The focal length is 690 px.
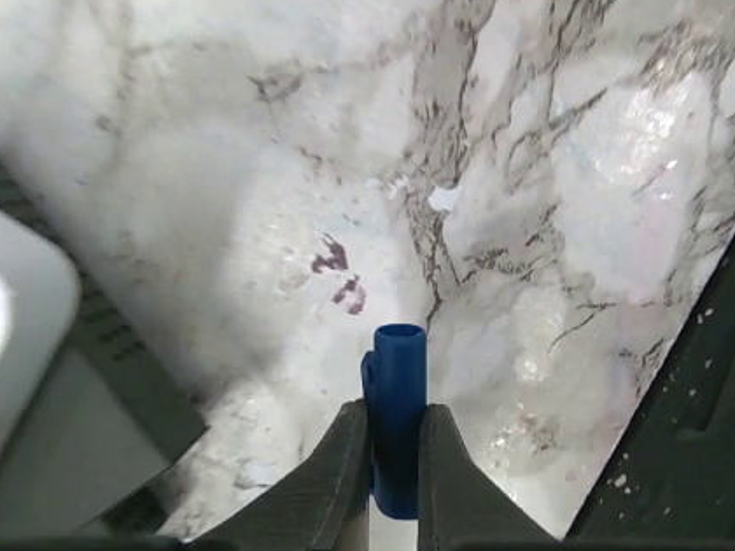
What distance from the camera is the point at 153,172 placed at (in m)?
0.187

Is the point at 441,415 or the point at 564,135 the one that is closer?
the point at 441,415

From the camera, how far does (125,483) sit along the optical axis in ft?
0.471

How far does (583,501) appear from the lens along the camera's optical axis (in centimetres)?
18.5

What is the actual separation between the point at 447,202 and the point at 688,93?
66 mm

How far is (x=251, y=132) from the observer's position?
18.3 centimetres

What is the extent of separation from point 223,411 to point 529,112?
0.379ft

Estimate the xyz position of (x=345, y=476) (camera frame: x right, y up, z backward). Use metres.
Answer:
(-0.003, -0.030, -0.100)

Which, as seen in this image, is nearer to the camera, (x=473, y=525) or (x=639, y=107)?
(x=473, y=525)

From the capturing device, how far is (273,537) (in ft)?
0.252

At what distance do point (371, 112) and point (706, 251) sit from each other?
9.4cm

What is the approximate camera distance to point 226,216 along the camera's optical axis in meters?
0.187

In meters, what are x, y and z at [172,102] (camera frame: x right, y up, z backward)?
(-0.049, 0.044, -0.185)

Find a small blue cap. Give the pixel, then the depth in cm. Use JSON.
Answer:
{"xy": [396, 364], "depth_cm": 13.6}

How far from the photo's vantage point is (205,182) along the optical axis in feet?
0.611

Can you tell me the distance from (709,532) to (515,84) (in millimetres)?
136

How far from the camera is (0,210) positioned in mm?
148
